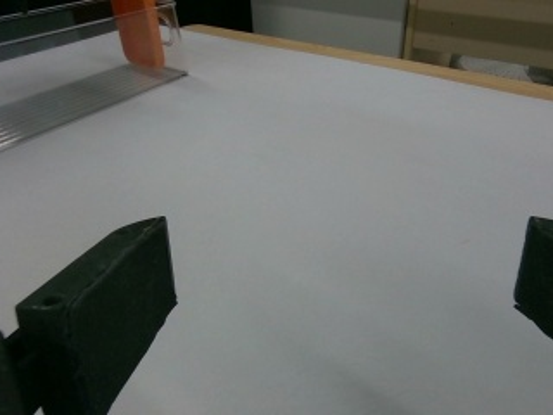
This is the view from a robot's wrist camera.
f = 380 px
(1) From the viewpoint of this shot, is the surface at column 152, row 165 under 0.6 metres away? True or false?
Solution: True.
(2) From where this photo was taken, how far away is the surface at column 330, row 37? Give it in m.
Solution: 1.581 metres.
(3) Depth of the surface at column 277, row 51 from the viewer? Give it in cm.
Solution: 47.8 centimetres.
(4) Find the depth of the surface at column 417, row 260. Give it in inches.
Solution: 7.6 inches.
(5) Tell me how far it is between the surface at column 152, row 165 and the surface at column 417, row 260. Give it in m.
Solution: 0.200 metres.
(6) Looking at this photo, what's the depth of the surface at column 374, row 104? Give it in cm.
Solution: 34.0 centimetres.
